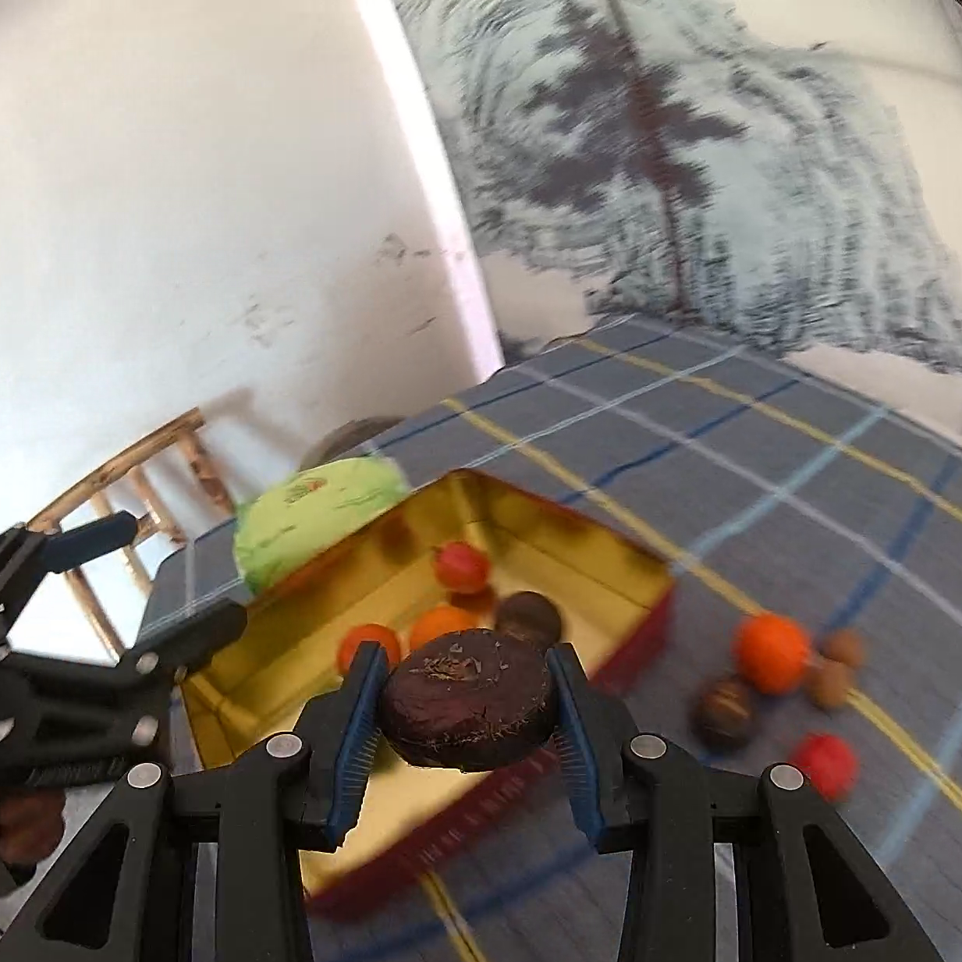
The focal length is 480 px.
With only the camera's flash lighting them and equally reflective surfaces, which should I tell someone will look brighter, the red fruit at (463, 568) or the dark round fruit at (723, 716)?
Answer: the dark round fruit
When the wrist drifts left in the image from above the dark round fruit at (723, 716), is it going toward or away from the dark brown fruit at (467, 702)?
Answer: toward
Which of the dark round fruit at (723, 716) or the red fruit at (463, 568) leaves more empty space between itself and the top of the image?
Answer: the dark round fruit
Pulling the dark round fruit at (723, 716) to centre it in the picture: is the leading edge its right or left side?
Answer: left
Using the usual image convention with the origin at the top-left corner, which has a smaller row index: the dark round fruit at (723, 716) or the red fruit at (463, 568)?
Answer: the red fruit
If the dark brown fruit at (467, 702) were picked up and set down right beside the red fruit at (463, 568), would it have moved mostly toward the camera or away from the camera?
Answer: away from the camera
